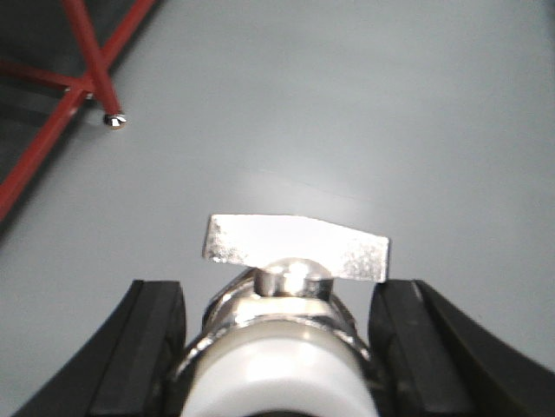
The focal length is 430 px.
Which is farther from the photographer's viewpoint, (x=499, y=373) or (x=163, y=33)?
(x=163, y=33)

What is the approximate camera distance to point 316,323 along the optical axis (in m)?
0.108

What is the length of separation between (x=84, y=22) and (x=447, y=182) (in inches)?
46.76

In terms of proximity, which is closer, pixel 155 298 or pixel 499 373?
pixel 499 373

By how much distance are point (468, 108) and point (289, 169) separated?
0.683m

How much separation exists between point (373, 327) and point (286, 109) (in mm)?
1520

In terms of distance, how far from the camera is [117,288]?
1.211m

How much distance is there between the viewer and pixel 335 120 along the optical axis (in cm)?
158.7

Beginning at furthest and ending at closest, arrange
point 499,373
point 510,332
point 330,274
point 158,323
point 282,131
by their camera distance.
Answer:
1. point 282,131
2. point 510,332
3. point 330,274
4. point 158,323
5. point 499,373

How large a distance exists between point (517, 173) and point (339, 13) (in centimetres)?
101.6

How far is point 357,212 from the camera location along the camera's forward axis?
4.384ft

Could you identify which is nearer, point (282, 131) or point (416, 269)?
point (416, 269)

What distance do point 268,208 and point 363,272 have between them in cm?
116.0

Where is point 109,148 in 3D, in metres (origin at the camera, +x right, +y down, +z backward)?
(-0.586, -0.158, -1.511)

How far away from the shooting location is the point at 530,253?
48.74 inches

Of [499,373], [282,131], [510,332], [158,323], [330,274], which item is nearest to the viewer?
[499,373]

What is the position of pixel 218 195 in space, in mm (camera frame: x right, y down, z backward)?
(-181, 5, -1332)

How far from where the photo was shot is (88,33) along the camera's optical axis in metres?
1.215

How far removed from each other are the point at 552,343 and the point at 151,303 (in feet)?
4.371

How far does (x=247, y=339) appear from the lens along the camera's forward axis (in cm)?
10.2

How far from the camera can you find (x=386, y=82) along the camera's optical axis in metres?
1.649

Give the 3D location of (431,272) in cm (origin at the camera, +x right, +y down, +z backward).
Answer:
(43.2, 21.9, -120.8)

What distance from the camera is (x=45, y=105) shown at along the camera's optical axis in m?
1.623
